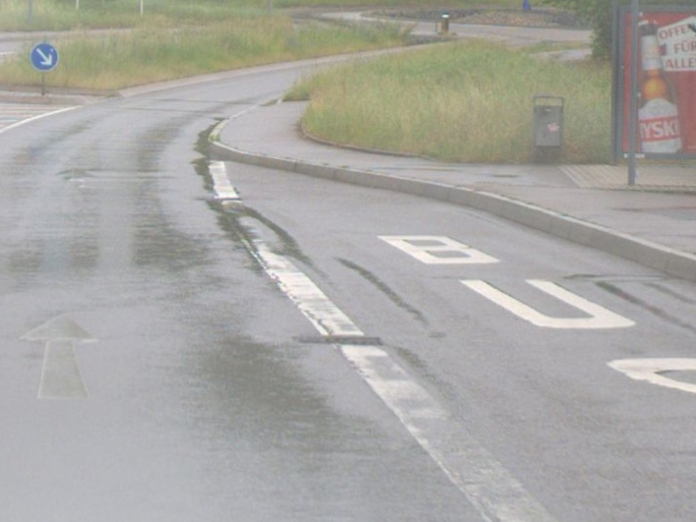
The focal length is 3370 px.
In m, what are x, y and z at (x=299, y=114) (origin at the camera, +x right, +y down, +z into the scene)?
(-0.69, -2.08, 48.27)

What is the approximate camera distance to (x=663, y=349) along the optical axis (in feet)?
53.2

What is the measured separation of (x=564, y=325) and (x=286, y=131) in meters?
28.1

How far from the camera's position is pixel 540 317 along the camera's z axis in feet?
59.7

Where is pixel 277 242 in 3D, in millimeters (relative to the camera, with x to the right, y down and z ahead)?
(-501, -131, 23985)

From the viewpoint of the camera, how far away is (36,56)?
253 feet

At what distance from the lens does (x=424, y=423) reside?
13.2 metres

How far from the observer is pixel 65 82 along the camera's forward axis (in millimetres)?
70059

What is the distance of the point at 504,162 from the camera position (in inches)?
1363

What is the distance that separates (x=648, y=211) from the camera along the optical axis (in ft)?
87.0

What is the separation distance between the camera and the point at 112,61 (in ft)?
252

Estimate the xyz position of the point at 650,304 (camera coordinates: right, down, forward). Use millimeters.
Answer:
(1665, 237, 18709)

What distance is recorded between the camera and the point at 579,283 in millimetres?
20315
